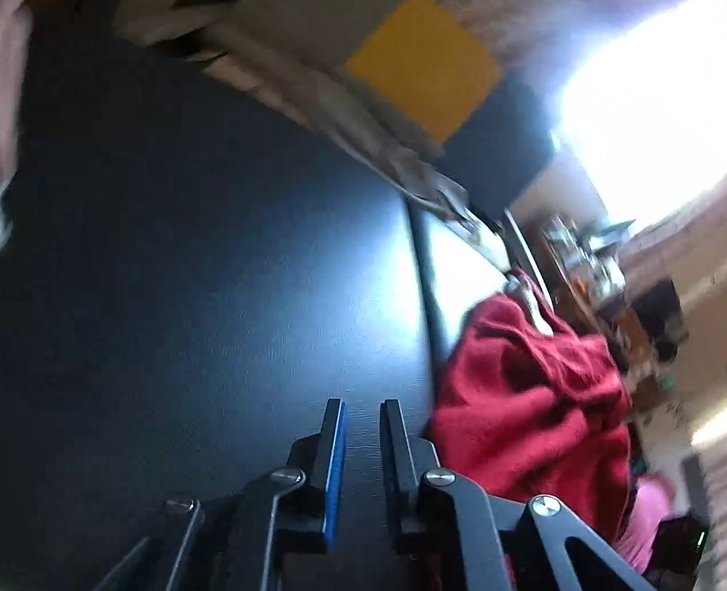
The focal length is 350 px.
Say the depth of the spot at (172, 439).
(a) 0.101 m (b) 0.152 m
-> b
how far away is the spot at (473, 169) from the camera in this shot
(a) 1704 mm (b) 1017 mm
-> b
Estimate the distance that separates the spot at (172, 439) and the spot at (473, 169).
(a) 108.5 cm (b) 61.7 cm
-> a
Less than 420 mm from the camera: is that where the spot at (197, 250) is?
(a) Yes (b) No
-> a
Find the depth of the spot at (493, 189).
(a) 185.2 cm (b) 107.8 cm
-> b
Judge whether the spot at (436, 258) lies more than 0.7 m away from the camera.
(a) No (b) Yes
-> a
